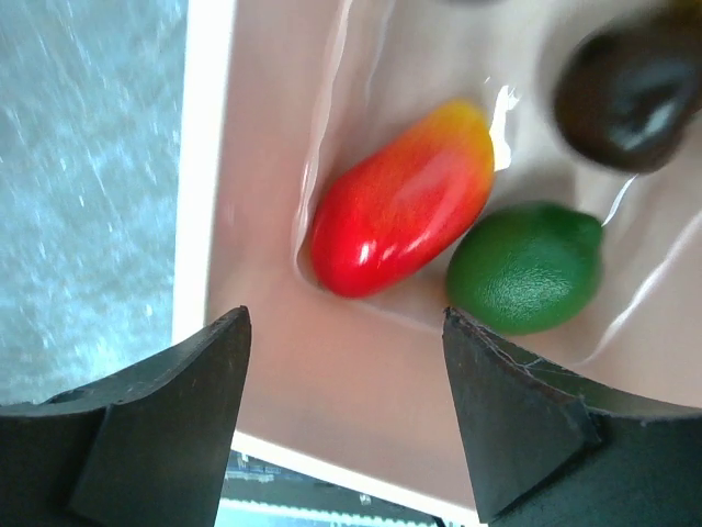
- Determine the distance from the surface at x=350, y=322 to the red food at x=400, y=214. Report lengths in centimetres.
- 7.2 centimetres.
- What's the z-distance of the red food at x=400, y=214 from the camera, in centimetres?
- 20.3 centimetres.
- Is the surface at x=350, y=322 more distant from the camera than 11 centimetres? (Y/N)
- Y.
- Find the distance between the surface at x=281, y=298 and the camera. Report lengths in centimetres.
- 22.4 centimetres.
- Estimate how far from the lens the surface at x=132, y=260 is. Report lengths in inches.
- 12.7 inches.
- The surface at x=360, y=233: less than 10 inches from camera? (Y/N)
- Y.
